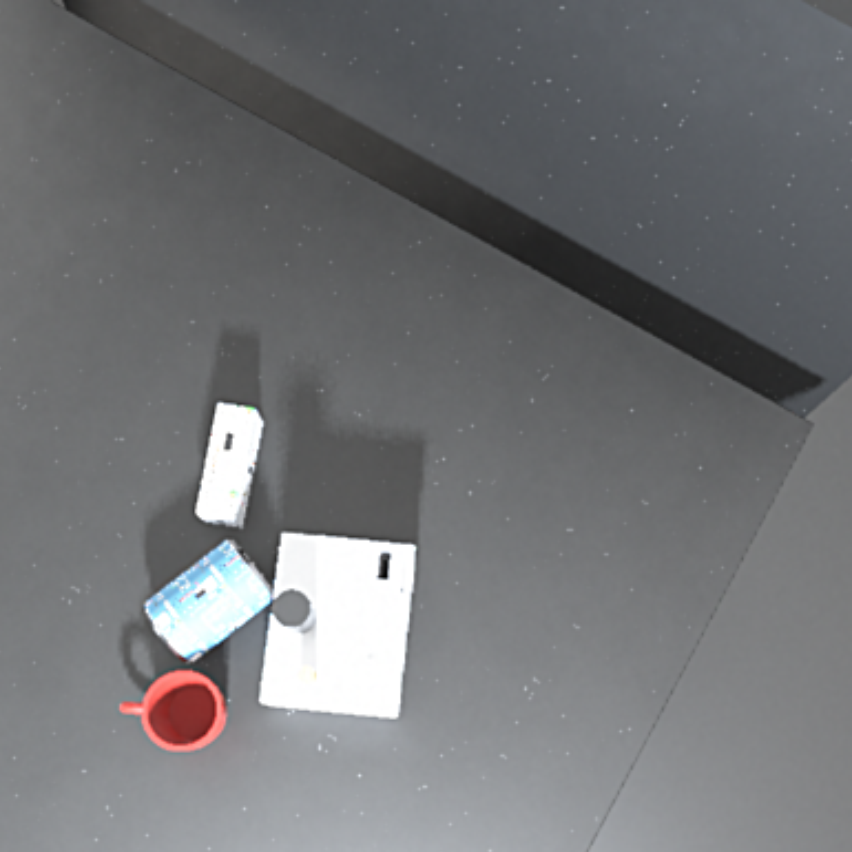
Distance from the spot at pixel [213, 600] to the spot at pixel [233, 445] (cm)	16.1 centimeters
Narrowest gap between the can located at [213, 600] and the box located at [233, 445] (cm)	2.1 centimeters
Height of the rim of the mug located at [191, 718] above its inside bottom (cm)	6.6 centimeters
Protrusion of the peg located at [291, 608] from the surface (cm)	6.1 centimeters
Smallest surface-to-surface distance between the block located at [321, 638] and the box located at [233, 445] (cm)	5.4 centimeters
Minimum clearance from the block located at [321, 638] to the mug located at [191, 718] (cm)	3.7 centimeters
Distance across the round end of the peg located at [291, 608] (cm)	3.6 centimeters
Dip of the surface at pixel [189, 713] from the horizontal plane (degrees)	0°
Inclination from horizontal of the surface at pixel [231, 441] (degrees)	0°
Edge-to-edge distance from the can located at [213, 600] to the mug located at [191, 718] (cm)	1.2 centimeters
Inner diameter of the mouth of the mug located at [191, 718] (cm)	6.6 centimeters
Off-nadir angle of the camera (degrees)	15°
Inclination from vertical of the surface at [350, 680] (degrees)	90°
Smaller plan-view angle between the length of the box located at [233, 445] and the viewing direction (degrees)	10°
